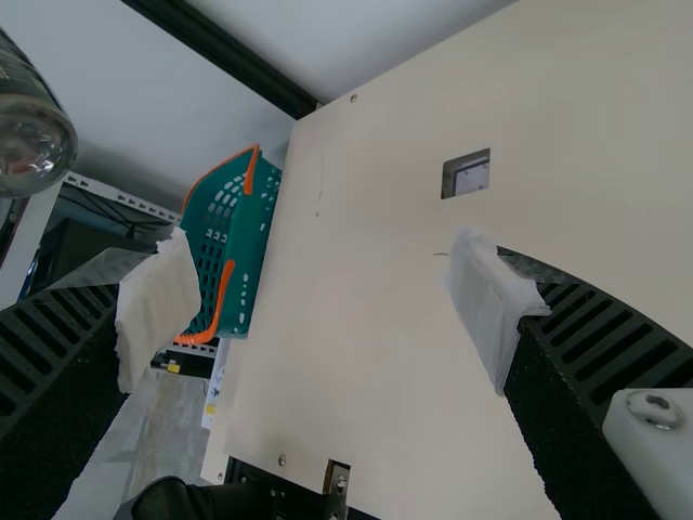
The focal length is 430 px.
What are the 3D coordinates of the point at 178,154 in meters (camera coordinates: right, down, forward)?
(-0.442, -0.274, 1.105)

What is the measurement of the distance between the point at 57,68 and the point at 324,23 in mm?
588

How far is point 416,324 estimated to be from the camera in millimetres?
474

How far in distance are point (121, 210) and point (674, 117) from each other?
1274 millimetres

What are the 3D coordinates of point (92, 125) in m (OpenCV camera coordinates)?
(-0.626, -0.330, 1.034)

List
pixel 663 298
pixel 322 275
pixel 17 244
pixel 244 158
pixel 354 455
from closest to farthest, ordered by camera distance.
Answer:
pixel 663 298
pixel 354 455
pixel 322 275
pixel 244 158
pixel 17 244

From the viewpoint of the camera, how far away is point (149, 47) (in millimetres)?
752

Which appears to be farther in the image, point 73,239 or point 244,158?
point 73,239

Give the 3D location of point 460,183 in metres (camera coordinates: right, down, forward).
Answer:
(0.130, -0.087, 0.487)

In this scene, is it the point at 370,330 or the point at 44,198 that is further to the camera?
the point at 44,198

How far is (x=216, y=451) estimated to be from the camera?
856 mm

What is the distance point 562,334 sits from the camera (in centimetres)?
7.9

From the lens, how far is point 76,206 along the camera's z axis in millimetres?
1185

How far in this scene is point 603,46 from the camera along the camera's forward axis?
41.2 centimetres

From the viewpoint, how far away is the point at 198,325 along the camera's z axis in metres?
0.813

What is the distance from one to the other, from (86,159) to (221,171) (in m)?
0.579

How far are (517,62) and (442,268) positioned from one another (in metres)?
0.250

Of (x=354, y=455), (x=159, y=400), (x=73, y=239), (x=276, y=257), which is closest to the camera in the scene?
(x=354, y=455)

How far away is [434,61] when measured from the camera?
58.1cm

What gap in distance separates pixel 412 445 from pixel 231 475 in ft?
1.123

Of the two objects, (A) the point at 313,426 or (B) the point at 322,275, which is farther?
(B) the point at 322,275

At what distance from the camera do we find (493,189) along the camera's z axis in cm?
45.4

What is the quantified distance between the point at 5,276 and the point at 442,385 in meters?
1.097
